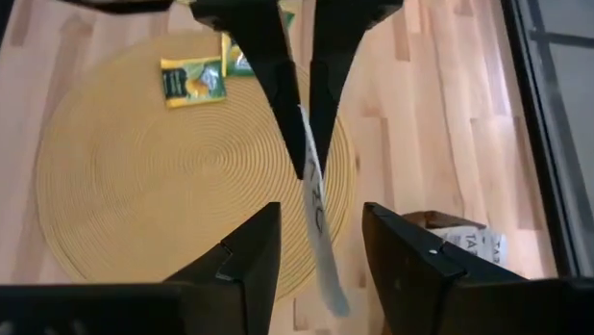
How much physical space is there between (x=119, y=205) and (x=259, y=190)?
158 millimetres

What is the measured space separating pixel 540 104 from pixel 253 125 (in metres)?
0.433

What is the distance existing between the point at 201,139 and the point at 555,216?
485mm

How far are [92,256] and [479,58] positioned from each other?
0.598 meters

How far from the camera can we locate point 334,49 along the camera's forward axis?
11.5 cm

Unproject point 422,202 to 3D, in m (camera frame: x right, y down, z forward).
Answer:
(0.166, 0.046, 0.413)

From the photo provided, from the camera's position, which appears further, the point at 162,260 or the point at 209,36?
the point at 209,36

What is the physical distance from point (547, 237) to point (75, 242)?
593 mm

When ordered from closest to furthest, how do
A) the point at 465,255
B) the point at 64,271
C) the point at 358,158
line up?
the point at 465,255
the point at 64,271
the point at 358,158

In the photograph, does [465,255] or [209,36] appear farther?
[209,36]

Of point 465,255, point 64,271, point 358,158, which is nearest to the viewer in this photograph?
point 465,255

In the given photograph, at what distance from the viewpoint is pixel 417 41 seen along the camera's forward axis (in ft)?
1.585

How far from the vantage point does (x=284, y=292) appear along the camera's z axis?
355 mm

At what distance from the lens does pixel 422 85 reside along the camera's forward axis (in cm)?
46.3

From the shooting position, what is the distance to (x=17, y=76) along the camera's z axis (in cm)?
37.0

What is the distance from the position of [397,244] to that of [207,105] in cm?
36.1

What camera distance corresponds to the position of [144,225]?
0.349 meters

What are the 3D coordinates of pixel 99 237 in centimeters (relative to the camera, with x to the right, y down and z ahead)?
(-21.5, 7.6, 33.9)

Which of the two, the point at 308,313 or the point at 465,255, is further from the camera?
the point at 308,313

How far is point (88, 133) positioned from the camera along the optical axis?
1.201 feet

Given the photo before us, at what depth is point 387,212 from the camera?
9.8cm

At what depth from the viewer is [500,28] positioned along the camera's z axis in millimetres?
519

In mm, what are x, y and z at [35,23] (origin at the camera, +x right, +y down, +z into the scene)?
(-329, -181, 391)
